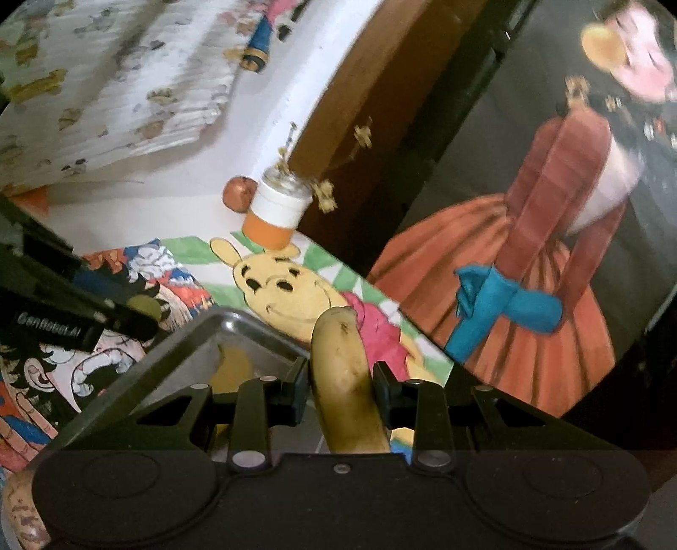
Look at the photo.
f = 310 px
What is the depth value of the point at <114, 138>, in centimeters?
about 27.4 centimeters
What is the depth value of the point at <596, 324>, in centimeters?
about 49.3 centimeters
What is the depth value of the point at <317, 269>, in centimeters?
about 46.6 centimeters
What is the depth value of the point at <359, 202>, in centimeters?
about 66.4 centimeters
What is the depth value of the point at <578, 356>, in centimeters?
about 52.4 centimeters
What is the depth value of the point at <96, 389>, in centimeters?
about 17.1 centimeters
